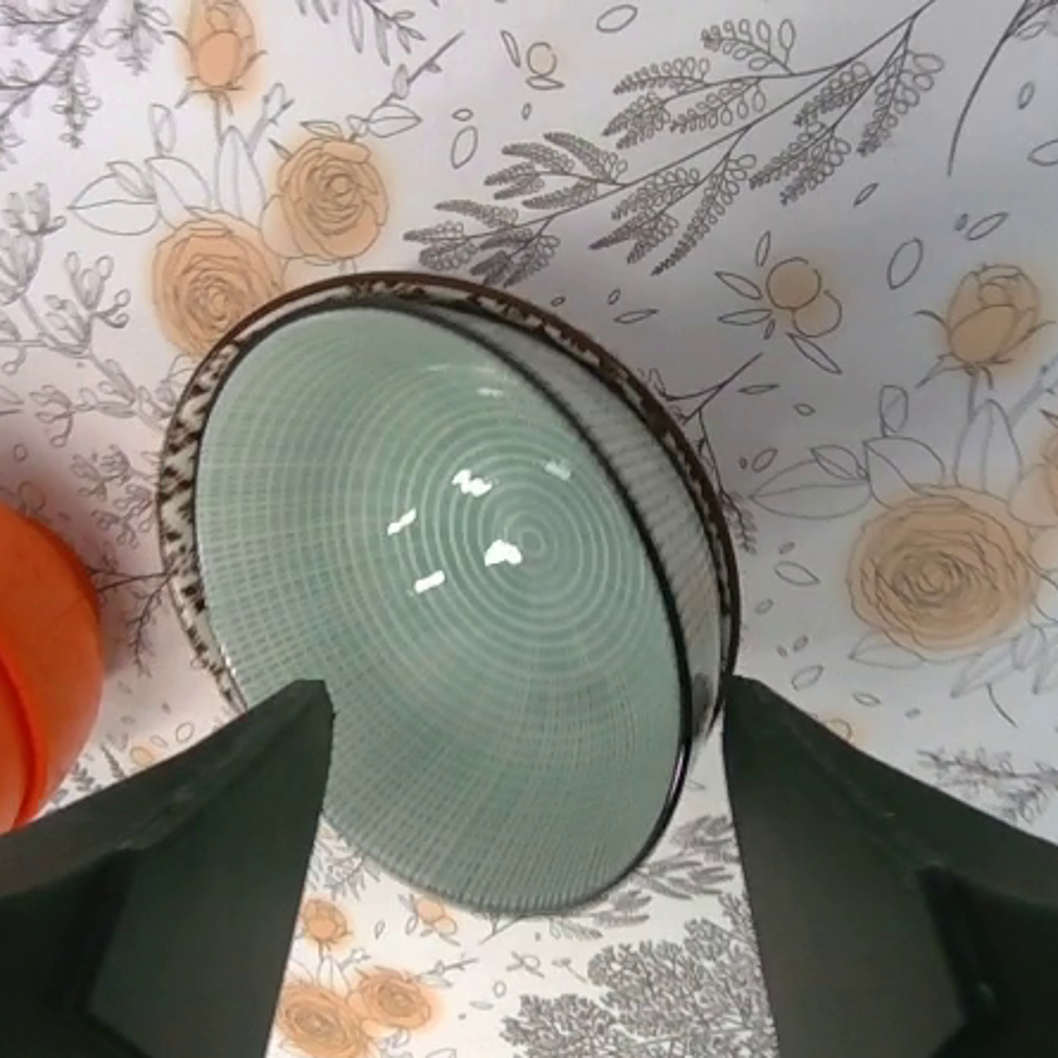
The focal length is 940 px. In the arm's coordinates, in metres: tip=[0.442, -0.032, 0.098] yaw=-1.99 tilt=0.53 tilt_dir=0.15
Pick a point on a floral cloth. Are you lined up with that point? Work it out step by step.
Floral cloth: pixel (942, 260)
Spot straight below the gripper: (636, 519)
Offset right in the image ≈ 0.058 m
Offset up in the image ≈ 0.062 m
Image right, in the arm's axes = (cos(yaw), sin(yaw)) = (cos(-1.99), sin(-1.99)) = (-0.407, -0.913)
Image up, in the arm's axes = (-sin(yaw), cos(yaw)) = (0.913, -0.407)
Move = offset right · image right + offset up · image up = 0.058 · (-0.407, -0.913) + 0.062 · (0.913, -0.407) = (0.033, -0.078) m
Goal = tip + move = (0.442, -0.032) + (0.033, -0.078) = (0.475, -0.110) m
Length of the move = √(0.033² + (-0.078)²) = 0.085 m
Lined up (within 0.02 m)? 0.085 ≥ 0.02, so no
